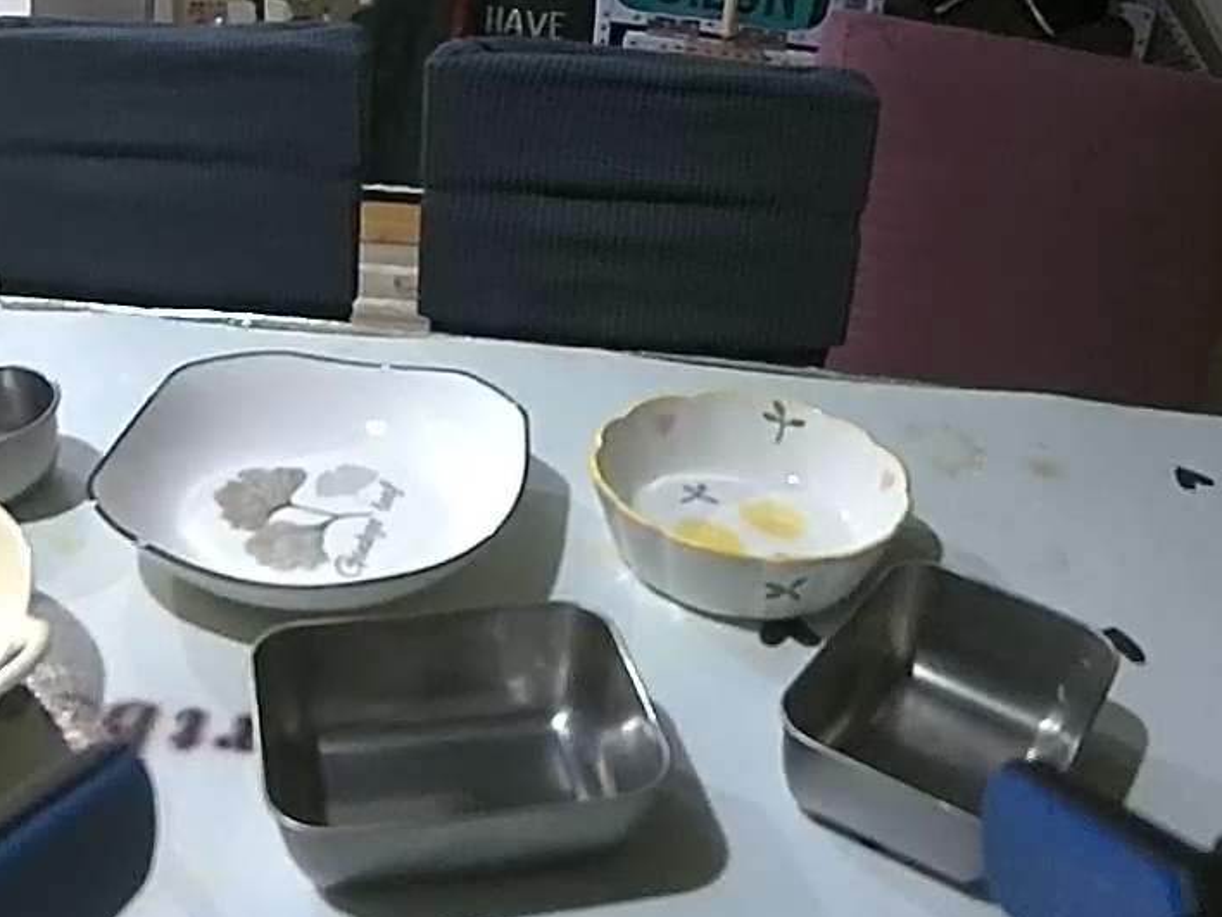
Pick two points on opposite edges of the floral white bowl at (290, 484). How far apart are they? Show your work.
Physical size ≈ 19.8 cm
Edge pixels: (102, 461), (514, 505)
Size in the image = sqrt((514 - 102)^2 + (505 - 461)^2) = 414 px
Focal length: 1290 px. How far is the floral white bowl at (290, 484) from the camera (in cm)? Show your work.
Depth = focal length * physical size / size in the image = 1290 * 19.8 / 414 = 61.7 cm
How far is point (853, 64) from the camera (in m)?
1.980
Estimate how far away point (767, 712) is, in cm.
52.9
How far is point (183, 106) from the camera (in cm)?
108.7
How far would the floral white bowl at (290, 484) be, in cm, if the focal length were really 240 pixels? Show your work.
Depth = focal length * physical size / size in the image = 240 * 19.8 / 414 = 11.5 cm
